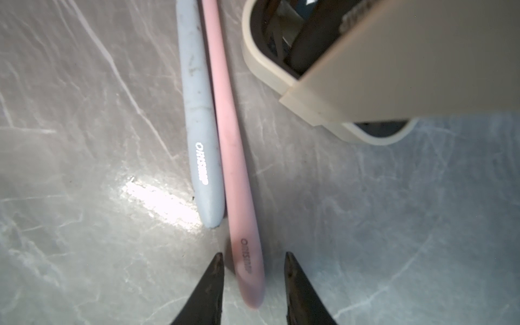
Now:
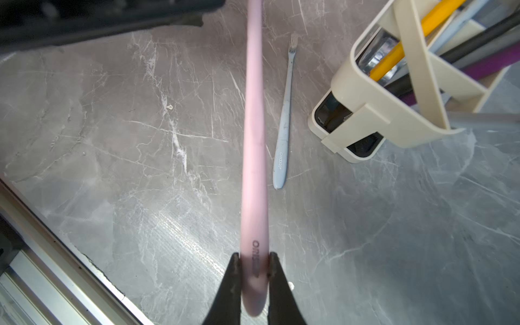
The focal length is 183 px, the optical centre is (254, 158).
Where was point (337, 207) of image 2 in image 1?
[324, 238]
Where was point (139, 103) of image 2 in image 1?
out of view
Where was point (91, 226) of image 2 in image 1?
out of view
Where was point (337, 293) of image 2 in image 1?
out of view
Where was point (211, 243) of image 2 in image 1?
out of view
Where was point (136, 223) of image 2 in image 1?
out of view
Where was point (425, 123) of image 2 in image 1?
moved
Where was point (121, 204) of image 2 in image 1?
out of view
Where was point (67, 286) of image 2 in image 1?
out of view
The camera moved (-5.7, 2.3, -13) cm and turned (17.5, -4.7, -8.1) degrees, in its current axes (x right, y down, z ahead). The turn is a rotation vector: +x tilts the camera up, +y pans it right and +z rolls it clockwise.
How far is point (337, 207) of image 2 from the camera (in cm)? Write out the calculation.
In image 1: (324, 238)
Lens distortion: small
Without the rotation = (324, 238) rotated by (-17.5, 4.7, 8.1) degrees = (341, 337)
Shift in y = 337 - 207 = 130 px
Pixels from centre = 337 - 158 = 179 px
Depth = (focal length * move down - pixels from centre * move ahead) / shift = (183 * 2.3 - 179 * (-13)) / 130 = (420.9 - (-2327)) / 130 = 2747.9 / 130 = 21.1 cm
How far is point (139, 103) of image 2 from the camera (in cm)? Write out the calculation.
In image 1: out of view, so can't triangulate
Depth: about 24.5 cm
